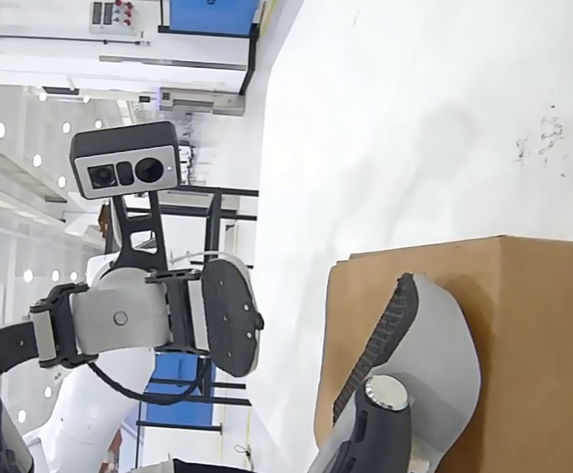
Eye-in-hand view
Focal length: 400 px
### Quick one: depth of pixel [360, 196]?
It's roughly 36.4 cm from the lens.

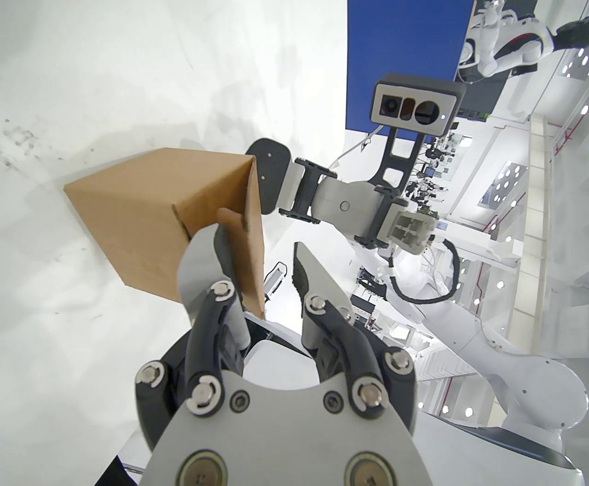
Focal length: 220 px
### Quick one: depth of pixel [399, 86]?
It's roughly 16.7 cm from the lens.

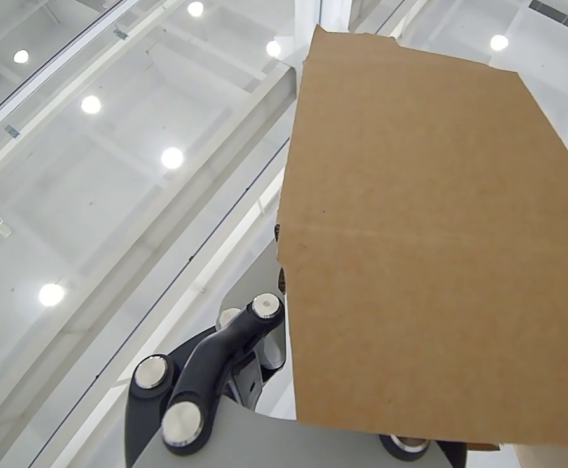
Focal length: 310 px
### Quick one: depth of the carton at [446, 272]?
It's roughly 5.9 cm from the lens.

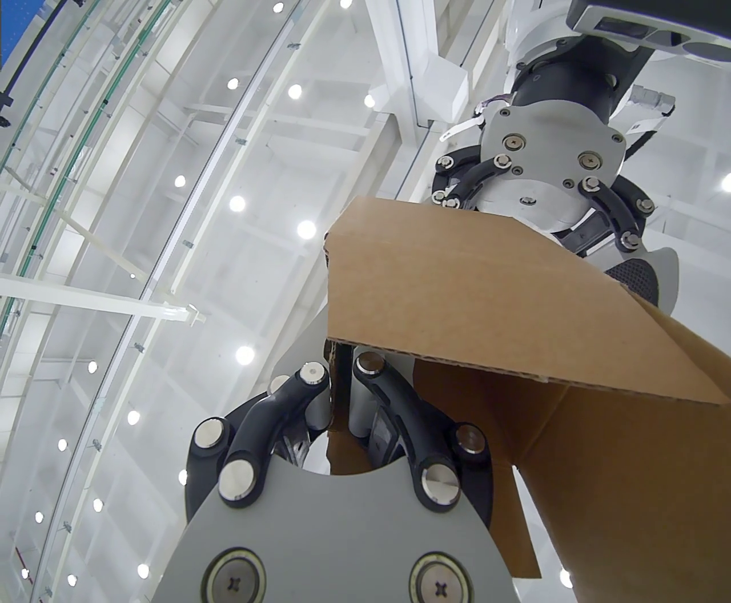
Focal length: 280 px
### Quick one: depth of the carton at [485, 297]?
It's roughly 6.9 cm from the lens.

